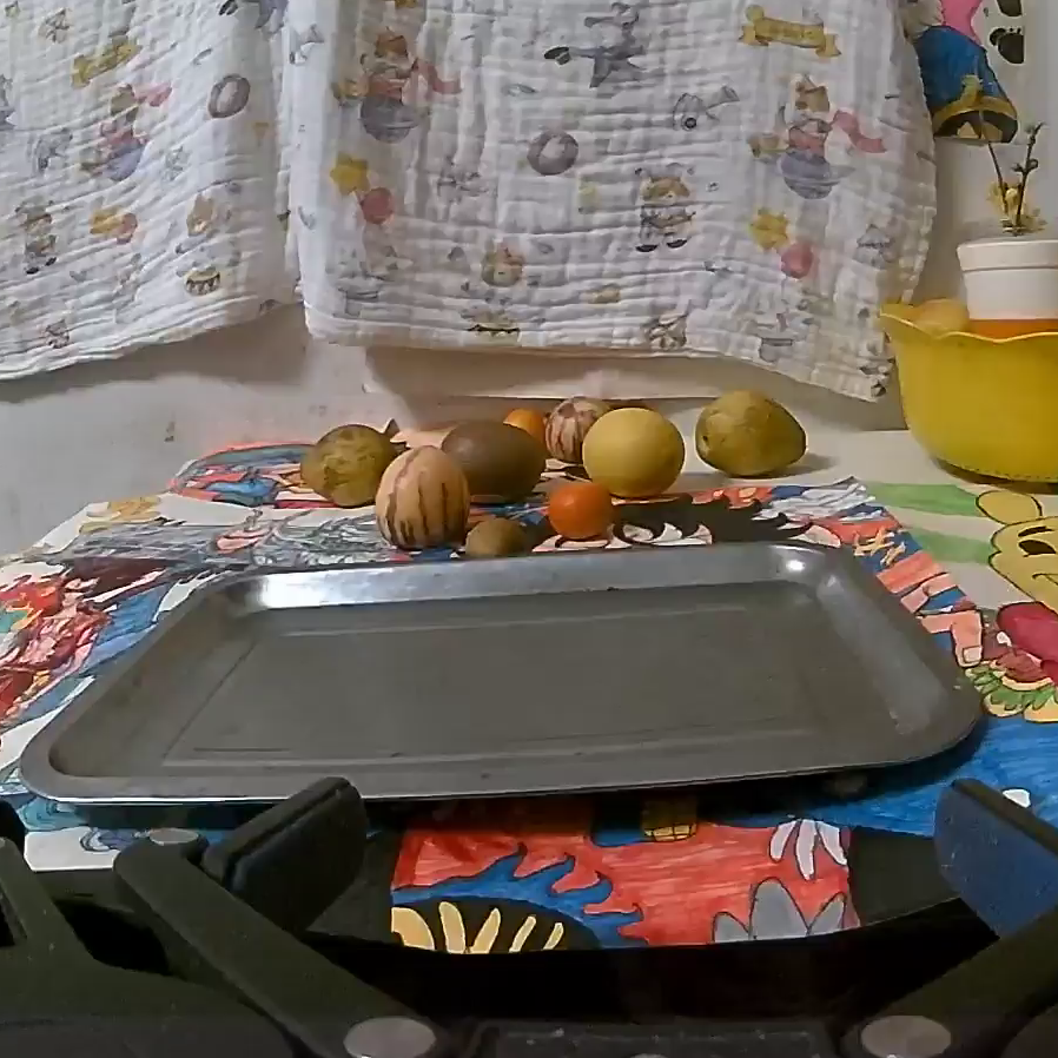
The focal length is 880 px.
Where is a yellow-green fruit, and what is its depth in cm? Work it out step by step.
Location: (636, 450)
Edge pixels: (581, 452), (683, 452)
Size in the image = 683 - 581 = 102 px
True size ≈ 6.2 cm
Distance from the camera = focal length · true size / size in the image = 880 · 6.2 / 102 = 53.5 cm
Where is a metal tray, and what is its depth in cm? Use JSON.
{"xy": [596, 668], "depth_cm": 32.5}
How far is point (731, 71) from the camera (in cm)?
55.2
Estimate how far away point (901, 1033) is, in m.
0.055
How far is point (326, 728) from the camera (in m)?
0.288
